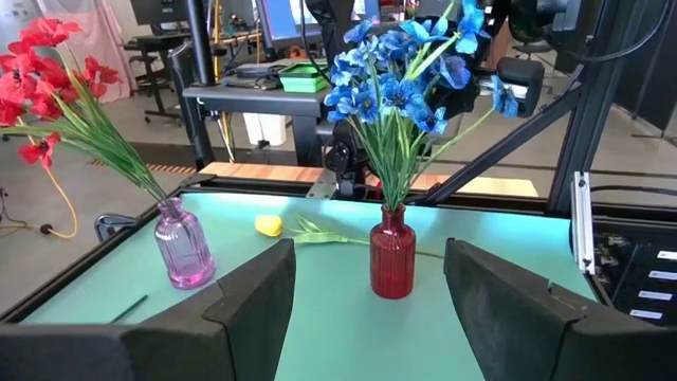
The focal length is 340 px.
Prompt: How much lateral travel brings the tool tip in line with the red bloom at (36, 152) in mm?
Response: Best guess: 283 millimetres left.

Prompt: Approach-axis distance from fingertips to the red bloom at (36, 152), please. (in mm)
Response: Approximately 198 millimetres.

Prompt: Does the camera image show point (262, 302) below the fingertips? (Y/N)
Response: Y.

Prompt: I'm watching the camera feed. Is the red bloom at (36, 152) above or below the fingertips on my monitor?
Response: In the picture, the red bloom at (36, 152) is above the fingertips.

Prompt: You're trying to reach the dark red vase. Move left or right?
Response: That's right.

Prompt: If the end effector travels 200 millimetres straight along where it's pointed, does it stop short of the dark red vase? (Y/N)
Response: Y

